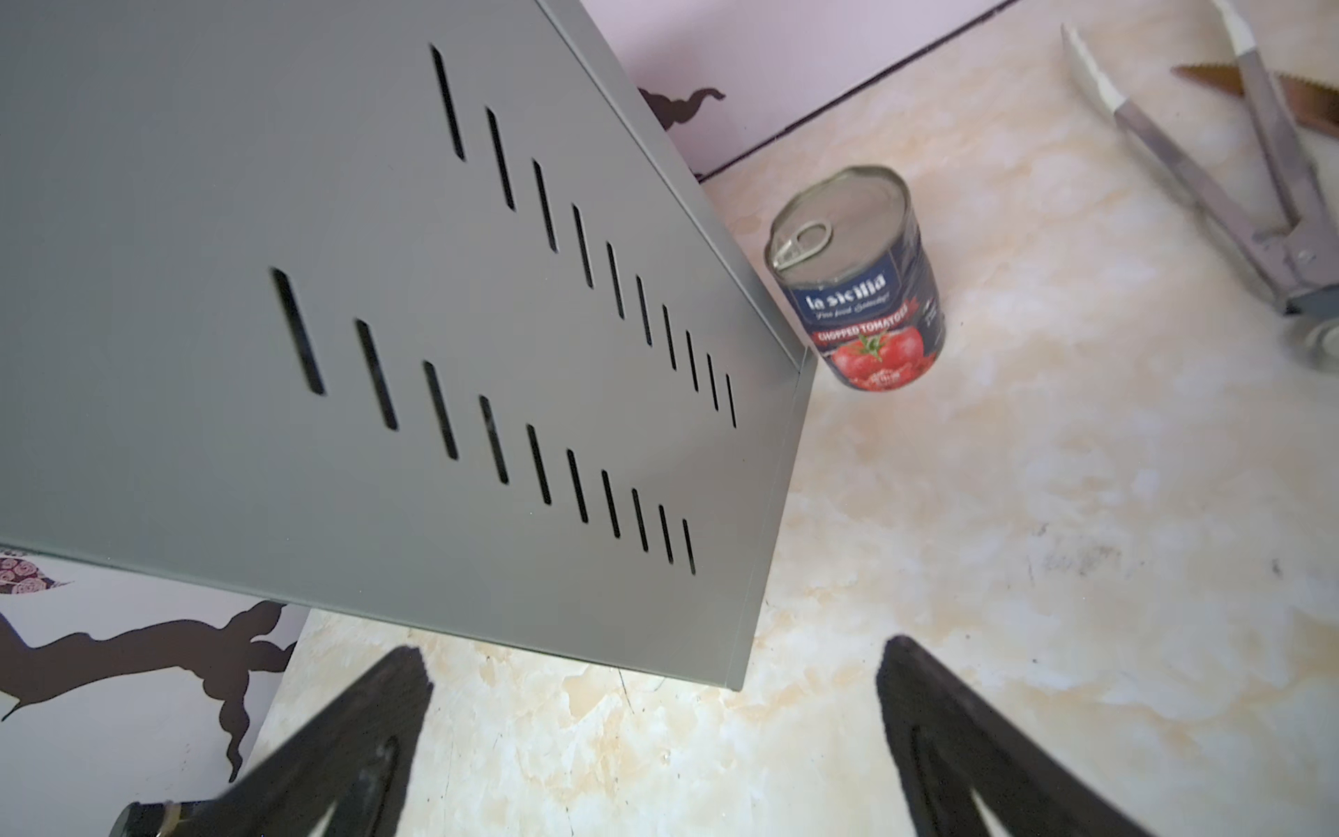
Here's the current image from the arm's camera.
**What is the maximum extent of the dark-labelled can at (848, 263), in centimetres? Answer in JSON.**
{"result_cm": 12.3}

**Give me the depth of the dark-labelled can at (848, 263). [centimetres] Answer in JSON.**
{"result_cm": 22.8}

